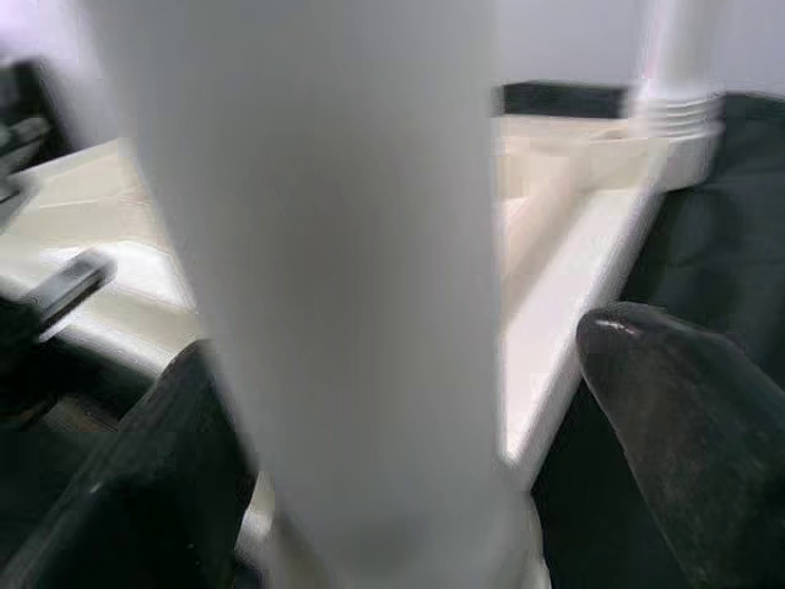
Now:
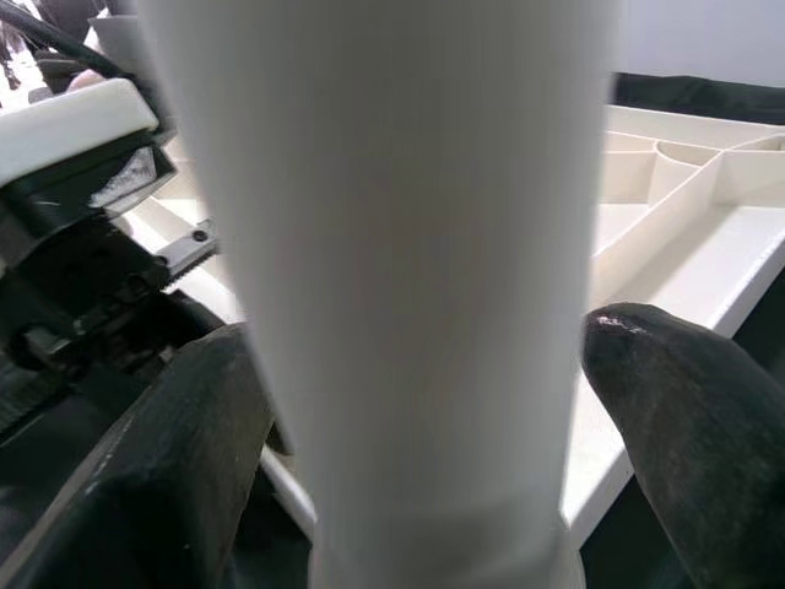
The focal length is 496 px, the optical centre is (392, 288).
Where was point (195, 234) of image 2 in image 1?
[67, 271]
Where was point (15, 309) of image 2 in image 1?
out of view
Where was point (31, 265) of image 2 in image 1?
out of view
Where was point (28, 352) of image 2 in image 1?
out of view
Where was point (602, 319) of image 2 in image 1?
on the gripper
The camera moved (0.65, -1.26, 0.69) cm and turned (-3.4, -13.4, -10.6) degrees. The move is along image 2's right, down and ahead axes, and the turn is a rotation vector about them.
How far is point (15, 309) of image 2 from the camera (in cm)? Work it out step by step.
Match in image 1: out of view, so can't triangulate
Depth ≈ 14.8 cm
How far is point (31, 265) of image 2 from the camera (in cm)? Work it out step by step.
Match in image 1: out of view, so can't triangulate
Depth ≈ 14.2 cm
